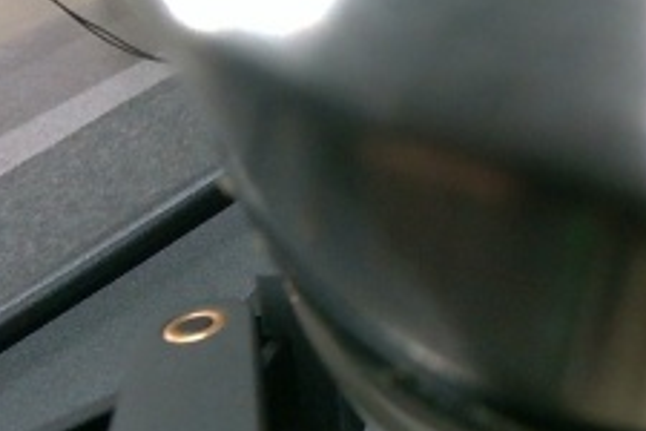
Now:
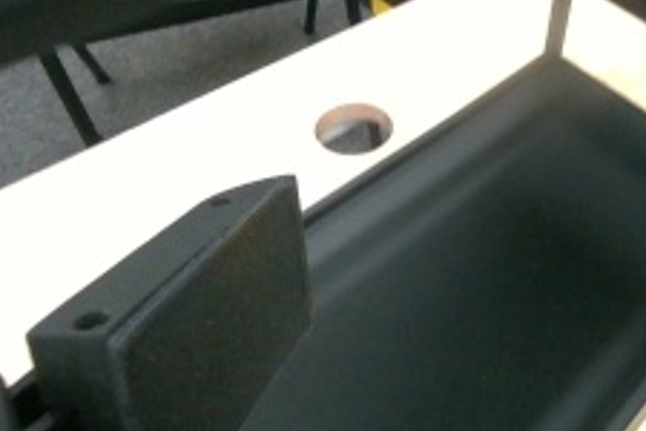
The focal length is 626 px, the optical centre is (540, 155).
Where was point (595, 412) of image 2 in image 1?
out of view
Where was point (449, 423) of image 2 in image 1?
out of view
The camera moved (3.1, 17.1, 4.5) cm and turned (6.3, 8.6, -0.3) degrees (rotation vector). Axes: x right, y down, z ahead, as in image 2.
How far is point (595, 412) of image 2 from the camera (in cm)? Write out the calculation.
Match in image 1: out of view, so can't triangulate
Estimated depth ≈ 28.0 cm
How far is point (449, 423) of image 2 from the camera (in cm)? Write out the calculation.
Match in image 1: out of view, so can't triangulate
Estimated depth ≈ 26.9 cm
